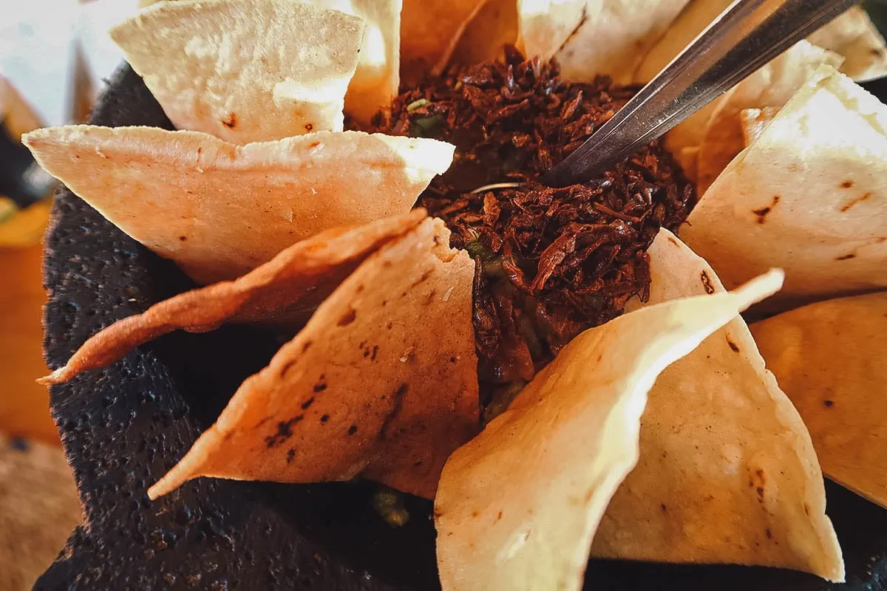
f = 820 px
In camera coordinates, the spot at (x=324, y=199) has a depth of 16.1 cm.
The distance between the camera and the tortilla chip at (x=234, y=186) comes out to 15.6 cm.
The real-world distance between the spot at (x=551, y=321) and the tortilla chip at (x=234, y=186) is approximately 7.8 cm.
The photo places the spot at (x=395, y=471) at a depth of 17.9 cm.
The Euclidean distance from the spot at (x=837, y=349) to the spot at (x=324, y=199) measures 11.5 cm.
